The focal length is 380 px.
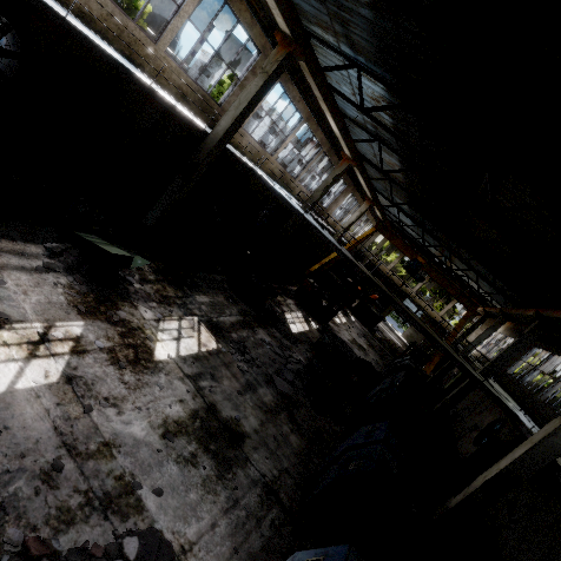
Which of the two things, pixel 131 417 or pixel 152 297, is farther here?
pixel 152 297

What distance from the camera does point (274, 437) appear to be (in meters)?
8.96

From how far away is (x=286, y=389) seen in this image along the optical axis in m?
11.6

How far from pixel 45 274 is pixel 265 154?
49.1ft

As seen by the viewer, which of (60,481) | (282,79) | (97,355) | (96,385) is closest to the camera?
(60,481)

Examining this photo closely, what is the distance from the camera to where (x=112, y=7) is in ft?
33.4

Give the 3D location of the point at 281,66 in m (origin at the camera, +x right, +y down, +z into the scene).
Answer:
(-0.01, -6.72, 11.88)

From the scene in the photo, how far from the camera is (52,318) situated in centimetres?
673

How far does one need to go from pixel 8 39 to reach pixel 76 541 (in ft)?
38.9

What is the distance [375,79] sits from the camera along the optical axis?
1416cm

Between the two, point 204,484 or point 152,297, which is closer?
point 204,484

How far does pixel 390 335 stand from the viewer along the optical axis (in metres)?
40.1

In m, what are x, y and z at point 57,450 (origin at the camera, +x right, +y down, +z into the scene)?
(-3.01, 2.29, 4.94)

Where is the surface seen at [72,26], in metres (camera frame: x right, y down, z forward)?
(-4.32, -5.24, 7.63)

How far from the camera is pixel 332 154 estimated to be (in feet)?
85.1

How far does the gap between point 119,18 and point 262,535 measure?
13.1 metres

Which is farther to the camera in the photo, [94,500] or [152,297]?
[152,297]

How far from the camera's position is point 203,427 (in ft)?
24.4

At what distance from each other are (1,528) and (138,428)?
2430 millimetres

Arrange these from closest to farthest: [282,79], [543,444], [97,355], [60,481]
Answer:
1. [60,481]
2. [97,355]
3. [543,444]
4. [282,79]

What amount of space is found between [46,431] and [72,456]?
491 mm

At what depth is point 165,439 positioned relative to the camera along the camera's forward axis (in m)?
6.49

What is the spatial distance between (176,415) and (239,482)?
5.64 feet
